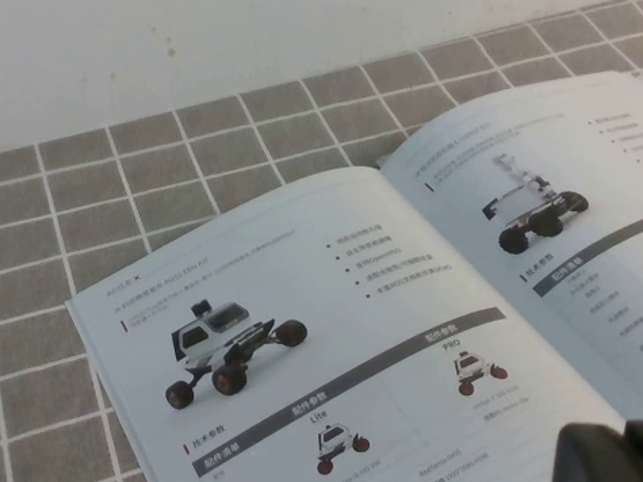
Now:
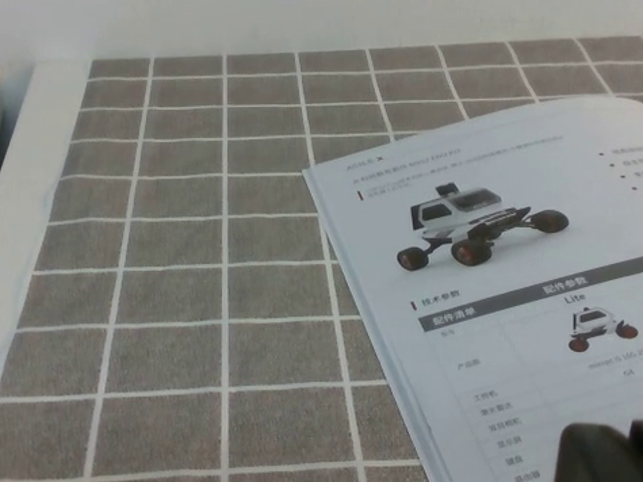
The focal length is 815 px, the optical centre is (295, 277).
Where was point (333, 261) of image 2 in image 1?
[108, 410]
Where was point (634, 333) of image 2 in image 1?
[366, 446]
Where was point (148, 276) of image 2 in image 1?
out of view
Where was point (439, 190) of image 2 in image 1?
[194, 310]
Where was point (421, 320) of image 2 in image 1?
[194, 464]
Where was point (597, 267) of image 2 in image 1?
[333, 378]
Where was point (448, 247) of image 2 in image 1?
[209, 376]
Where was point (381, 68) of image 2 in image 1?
[124, 151]
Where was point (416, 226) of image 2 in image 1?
[178, 356]
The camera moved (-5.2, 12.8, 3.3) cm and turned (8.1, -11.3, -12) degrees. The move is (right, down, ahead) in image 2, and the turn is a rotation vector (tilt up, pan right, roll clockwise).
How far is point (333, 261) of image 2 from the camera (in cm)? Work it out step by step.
Same point in image 1: (108, 410)
Lens distortion: small
Without the rotation = (108, 410) rotated by (-8.1, 11.3, 12) degrees = (232, 500)
Parallax in y = 500 - 261 = 239 px
Pixels from centre = 500 - 277 = 223 px
Depth = (focal length * move down - pixels from centre * move ahead) / parallax = (815 * 12.8 - 223 * 3.3) / 239 = (10432 - 735.9) / 239 = 9696.1 / 239 = 40.6 cm
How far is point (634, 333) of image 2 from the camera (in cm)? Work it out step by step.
Same point in image 1: (366, 446)
Lens distortion: small
Without the rotation = (366, 446) rotated by (-8.1, 11.3, 12) degrees = (486, 608)
Parallax in y = 608 - 333 = 275 px
Pixels from centre = 608 - 277 = 331 px
Depth = (focal length * move down - pixels from centre * move ahead) / parallax = (815 * 12.8 - 331 * 3.3) / 275 = (10432 - 1092.3) / 275 = 9339.7 / 275 = 34.0 cm
